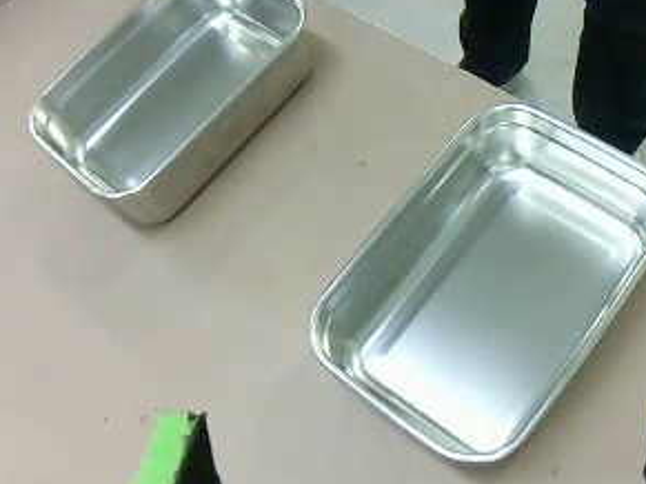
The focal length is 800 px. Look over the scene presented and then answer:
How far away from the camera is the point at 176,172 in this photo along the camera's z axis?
0.49 metres

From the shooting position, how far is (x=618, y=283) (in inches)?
16.94

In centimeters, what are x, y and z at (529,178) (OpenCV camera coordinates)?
(12.4, -3.8, 46.9)

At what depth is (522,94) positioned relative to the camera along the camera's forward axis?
61.72 inches

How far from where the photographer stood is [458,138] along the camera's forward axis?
437 mm

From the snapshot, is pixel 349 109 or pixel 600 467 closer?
pixel 600 467

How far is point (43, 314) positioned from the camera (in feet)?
1.69

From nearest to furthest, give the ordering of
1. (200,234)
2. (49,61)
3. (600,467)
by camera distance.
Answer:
(600,467)
(200,234)
(49,61)

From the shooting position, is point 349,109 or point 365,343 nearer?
point 365,343

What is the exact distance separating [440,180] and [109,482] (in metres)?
0.26

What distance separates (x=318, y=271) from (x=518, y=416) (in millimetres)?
147

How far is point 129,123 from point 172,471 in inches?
19.08

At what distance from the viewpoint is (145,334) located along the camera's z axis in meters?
0.49

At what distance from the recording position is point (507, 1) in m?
1.32

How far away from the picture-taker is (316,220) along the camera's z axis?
1.634 ft

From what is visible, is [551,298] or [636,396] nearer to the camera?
[636,396]

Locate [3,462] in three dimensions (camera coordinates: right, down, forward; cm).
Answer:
(-20.5, 14.1, 47.2)

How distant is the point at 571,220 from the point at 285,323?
180 millimetres

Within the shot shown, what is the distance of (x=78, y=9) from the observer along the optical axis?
2.120 ft

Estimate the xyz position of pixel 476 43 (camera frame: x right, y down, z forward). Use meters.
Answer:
(0.283, -0.370, 1.442)

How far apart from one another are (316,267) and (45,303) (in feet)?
0.62

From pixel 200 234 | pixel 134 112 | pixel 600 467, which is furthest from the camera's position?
pixel 134 112

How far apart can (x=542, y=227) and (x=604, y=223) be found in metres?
0.04
